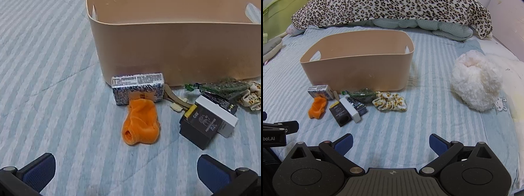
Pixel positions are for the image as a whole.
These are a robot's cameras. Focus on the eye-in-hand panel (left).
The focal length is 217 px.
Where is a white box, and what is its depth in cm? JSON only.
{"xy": [218, 112], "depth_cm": 25.2}
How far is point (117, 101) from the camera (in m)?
0.29
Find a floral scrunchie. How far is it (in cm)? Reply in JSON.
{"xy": [258, 96], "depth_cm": 28.3}
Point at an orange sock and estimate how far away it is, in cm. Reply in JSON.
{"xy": [141, 122], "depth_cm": 26.0}
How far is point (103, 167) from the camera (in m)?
0.24
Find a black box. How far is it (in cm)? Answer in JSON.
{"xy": [201, 125], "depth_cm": 24.3}
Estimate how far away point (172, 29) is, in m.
0.23
